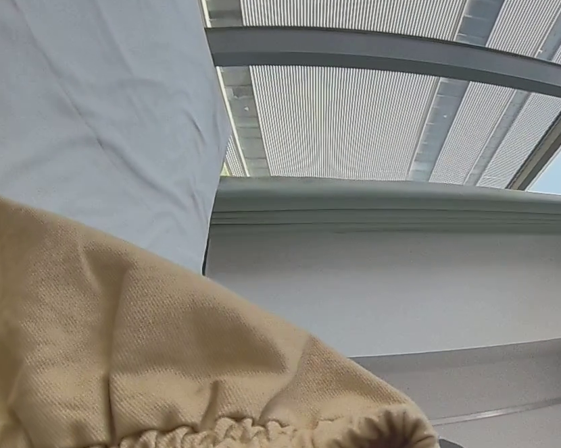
The camera sees the surface at x=347, y=120 at a depth of 1.58 m.
A straight line from the surface at x=381, y=287 to the surface at x=347, y=120 would be 0.97 m long.
The surface at x=381, y=287 lies at roughly 1.96 m from the camera.
The surface at x=290, y=252 is more remote from the camera than the surface at x=144, y=131 by 1.26 m.
Taking depth into account, the surface at x=144, y=131 and the surface at x=495, y=406 are 2.82 m apart.
